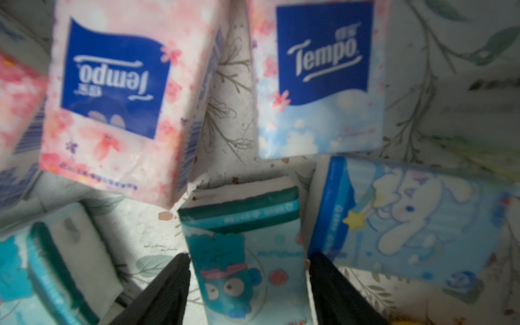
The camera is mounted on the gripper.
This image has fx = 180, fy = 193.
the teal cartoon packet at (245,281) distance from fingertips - 1.6 centimetres
